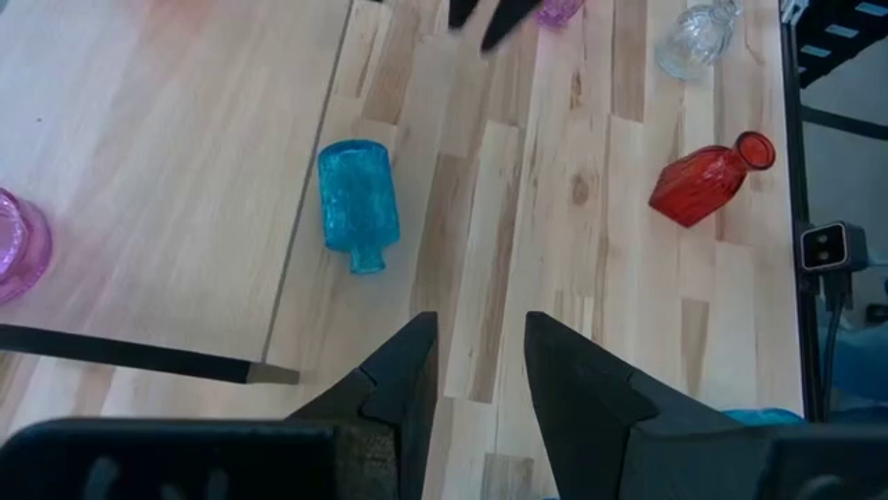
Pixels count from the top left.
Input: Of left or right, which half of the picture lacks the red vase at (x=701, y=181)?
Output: left
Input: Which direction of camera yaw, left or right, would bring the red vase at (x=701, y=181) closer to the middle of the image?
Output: right
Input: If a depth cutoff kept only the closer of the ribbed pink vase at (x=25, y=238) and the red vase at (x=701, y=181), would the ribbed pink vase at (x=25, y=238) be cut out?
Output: no
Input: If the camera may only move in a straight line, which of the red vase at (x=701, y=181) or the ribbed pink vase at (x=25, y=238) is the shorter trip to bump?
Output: the ribbed pink vase
